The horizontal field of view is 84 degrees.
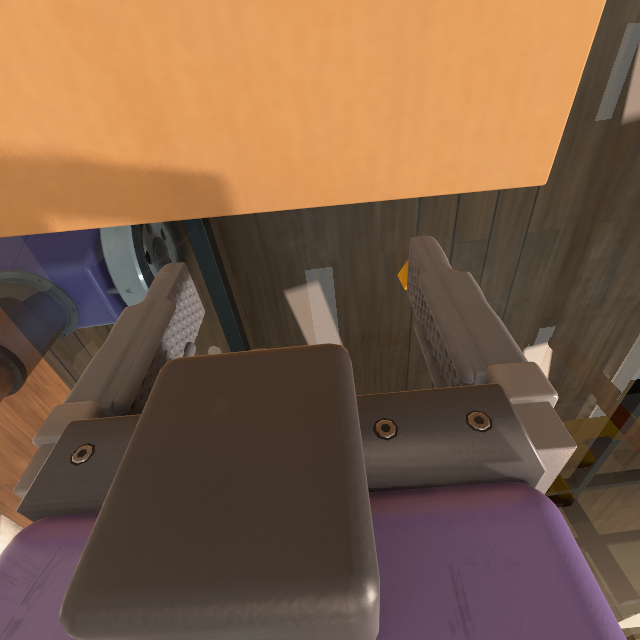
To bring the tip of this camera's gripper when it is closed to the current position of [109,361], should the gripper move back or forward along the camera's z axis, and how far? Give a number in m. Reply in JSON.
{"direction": "back", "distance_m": 0.052}

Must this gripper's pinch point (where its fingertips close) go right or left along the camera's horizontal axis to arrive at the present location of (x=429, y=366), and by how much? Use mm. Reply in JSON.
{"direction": "right", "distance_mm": 47}

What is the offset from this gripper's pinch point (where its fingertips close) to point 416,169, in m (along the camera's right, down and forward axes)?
(0.057, -0.056, 0.018)

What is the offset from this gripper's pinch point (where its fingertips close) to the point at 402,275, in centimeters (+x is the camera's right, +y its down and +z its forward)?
(9.2, -2.6, 19.8)

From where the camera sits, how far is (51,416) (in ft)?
0.295

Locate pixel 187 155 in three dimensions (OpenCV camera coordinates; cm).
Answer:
(-6.1, -7.6, 16.3)

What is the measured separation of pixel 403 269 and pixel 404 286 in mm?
22

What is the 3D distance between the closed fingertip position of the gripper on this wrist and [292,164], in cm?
5.7

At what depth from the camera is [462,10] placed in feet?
0.455

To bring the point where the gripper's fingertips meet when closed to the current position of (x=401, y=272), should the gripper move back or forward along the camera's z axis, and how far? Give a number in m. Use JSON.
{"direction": "forward", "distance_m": 0.202}

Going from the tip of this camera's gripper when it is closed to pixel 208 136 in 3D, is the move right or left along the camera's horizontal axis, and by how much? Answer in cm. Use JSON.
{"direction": "left", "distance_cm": 4.2}

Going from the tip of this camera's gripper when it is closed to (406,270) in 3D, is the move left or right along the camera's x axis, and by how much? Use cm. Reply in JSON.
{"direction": "right", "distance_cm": 9.5}

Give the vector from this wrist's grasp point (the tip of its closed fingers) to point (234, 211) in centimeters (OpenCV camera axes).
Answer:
(-3.5, -3.7, 2.4)

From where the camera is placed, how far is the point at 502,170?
17.9cm

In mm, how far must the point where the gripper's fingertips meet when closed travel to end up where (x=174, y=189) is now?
78

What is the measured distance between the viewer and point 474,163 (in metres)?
0.176

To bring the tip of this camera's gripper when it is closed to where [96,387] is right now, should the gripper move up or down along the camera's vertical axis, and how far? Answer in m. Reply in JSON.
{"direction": "down", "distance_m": 0.038}

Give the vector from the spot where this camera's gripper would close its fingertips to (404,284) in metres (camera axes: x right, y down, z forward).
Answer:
(0.092, -0.016, 0.189)
